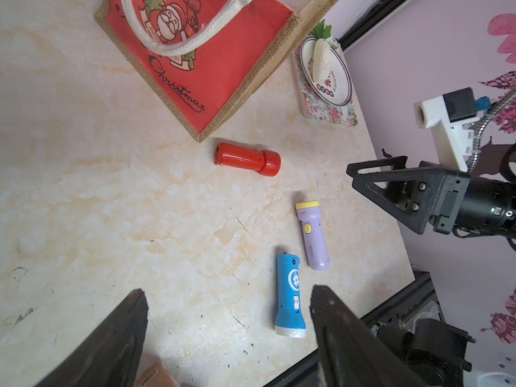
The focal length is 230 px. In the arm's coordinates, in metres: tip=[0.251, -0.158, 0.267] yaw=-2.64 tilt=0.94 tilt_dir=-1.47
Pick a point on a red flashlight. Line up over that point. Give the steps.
Red flashlight: pixel (232, 156)
Where the gripper would land: (136, 279)
Offset right in the picture ≈ 0.127 m
Offset up in the picture ≈ 0.179 m
Picture right, in the arm's axes = (cos(yaw), sin(yaw)) = (cos(-2.64), sin(-2.64)) = (-0.877, -0.481)
Picture up, in the arm's axes = (-sin(yaw), cos(yaw)) = (0.481, -0.877)
Move = offset right × picture right + offset up × picture up = 0.127 × (-0.877, -0.481) + 0.179 × (0.481, -0.877) = (-0.025, -0.218) m
New position = tip + move = (0.251, -0.158) + (-0.025, -0.218) = (0.226, -0.376) m
Length of the move = √((-0.025)² + (-0.218)²) = 0.219 m
Lined up to begin with (within 0.02 m)? 0.219 ≥ 0.02, so no
